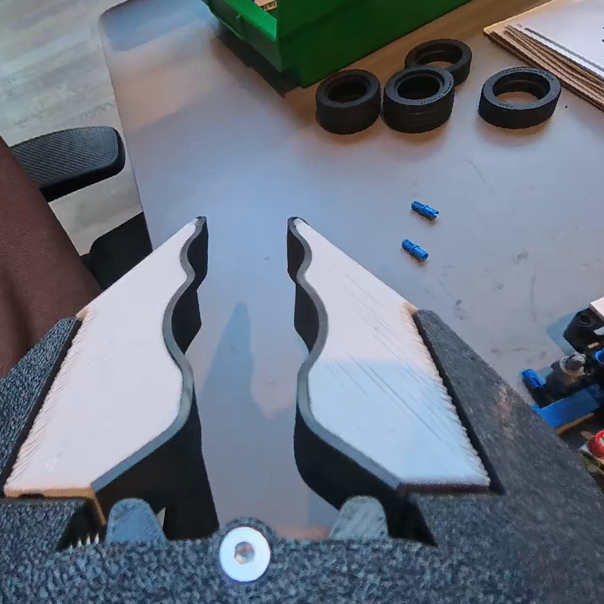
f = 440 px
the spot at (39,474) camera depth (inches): 2.4
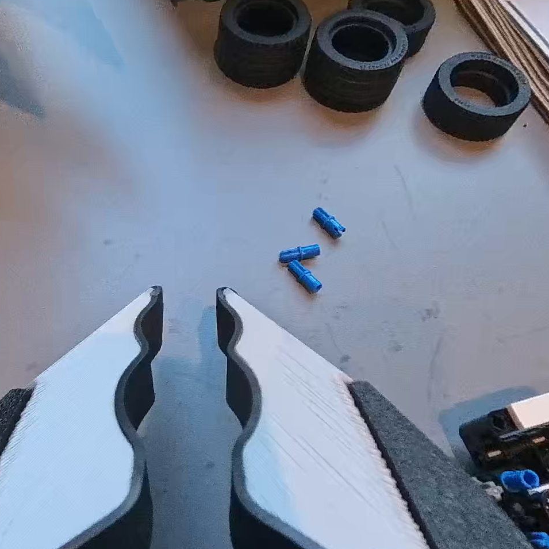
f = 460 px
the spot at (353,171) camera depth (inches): 9.0
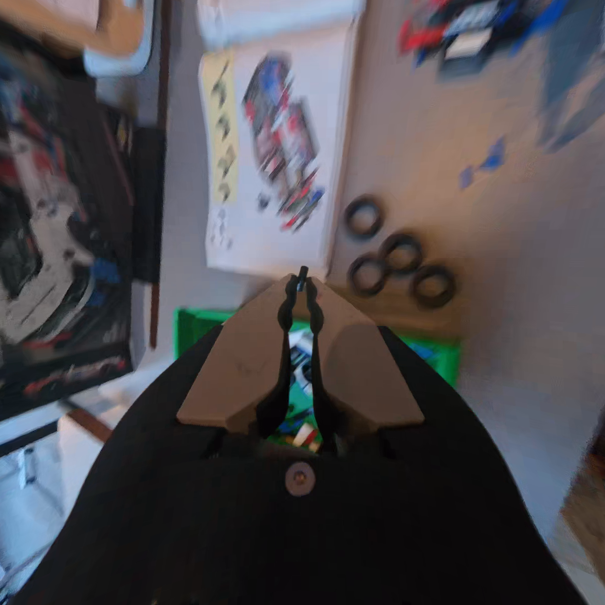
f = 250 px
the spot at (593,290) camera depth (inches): 8.7
